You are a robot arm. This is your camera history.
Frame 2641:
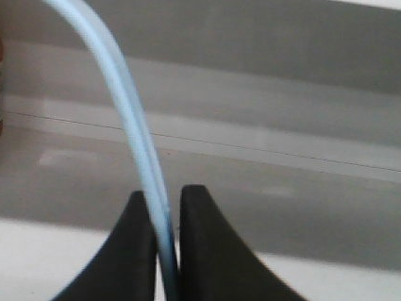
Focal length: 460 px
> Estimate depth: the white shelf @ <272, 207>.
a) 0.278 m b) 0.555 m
b) 0.555 m
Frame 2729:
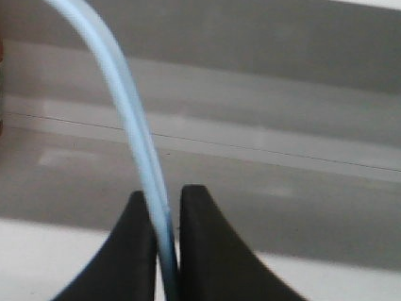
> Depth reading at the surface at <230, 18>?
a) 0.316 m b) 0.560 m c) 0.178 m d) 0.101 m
b) 0.560 m
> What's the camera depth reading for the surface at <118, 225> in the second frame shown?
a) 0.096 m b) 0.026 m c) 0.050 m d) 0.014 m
a) 0.096 m
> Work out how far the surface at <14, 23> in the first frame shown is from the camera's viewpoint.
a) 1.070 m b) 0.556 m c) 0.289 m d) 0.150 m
b) 0.556 m
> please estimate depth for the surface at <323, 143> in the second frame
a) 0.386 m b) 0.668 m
b) 0.668 m
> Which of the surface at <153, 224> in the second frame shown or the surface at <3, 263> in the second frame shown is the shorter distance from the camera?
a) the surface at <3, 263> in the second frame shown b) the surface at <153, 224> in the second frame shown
b) the surface at <153, 224> in the second frame shown
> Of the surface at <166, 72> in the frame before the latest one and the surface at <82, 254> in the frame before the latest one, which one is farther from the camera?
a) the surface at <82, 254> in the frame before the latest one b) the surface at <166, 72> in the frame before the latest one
b) the surface at <166, 72> in the frame before the latest one
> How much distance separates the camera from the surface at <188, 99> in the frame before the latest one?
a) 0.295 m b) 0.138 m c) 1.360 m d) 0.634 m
d) 0.634 m
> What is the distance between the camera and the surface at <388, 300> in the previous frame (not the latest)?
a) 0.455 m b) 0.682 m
a) 0.455 m
